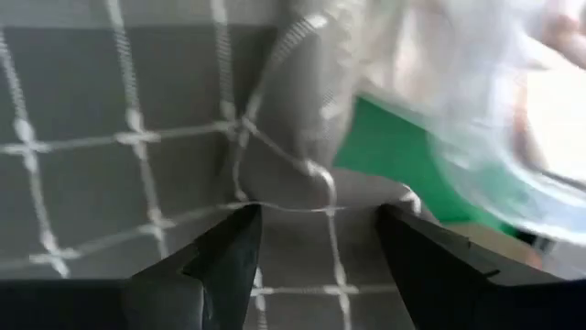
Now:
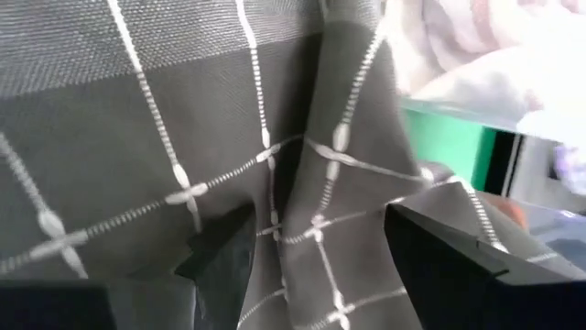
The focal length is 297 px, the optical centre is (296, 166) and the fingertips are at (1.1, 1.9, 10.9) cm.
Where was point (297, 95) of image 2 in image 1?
[248, 72]
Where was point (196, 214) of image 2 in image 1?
[145, 161]
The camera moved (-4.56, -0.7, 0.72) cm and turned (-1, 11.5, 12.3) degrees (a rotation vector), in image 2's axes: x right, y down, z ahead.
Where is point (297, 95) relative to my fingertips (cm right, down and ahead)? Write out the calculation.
In image 1: (248, 72)
Lens distortion: small
Corrected for the turn = (248, 72) rotated by (1, -11.5, -12.3) degrees = (162, 80)
Shift in x = 162 - 297 = -135 px
Pixels from centre = 162 - 296 = -134 px
Depth = (focal length * move right - pixels from centre * move ahead) / shift = (297 * (-4.56) - (-134) * 0.72) / (-135) = (-1354.32 - (-96.48)) / (-135) = -1257.84 / (-135) = 9.3 cm
Right of the camera = (x - centre x) * depth / focal length = (297 - 296) * 9.3 / 297 = 0.0 cm
Down from the camera = (y - centre y) * depth / focal length = (95 - 166) * 9.3 / 297 = -2.2 cm
Offset = (right, down, depth) - fingertips = (0.0, -2.2, 9.3) - (1.1, 1.9, 10.9) = (-1.1, -4.1, -1.6) cm
Would the fingertips close on that exact spot? no
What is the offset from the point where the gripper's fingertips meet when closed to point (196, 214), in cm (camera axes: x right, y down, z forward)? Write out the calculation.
In image 1: (145, 161)
Lens distortion: small
Corrected for the turn = (145, 161) rotated by (1, -11.5, -12.3) degrees = (63, 198)
Shift in x = 63 - 196 = -133 px
Pixels from centre = 63 - 296 = -233 px
Depth = (focal length * move right - pixels from centre * move ahead) / shift = (297 * (-4.56) - (-233) * 0.72) / (-133) = (-1354.32 - (-167.76)) / (-133) = -1186.56 / (-133) = 8.9 cm
Right of the camera = (x - centre x) * depth / focal length = (196 - 296) * 8.9 / 297 = -3.0 cm
Down from the camera = (y - centre y) * depth / focal length = (214 - 166) * 8.9 / 297 = 1.4 cm
Offset = (right, down, depth) - fingertips = (-3.0, 1.4, 8.9) - (1.1, 1.9, 10.9) = (-4.1, -0.5, -2.0) cm
Would the fingertips close on that exact spot? maybe
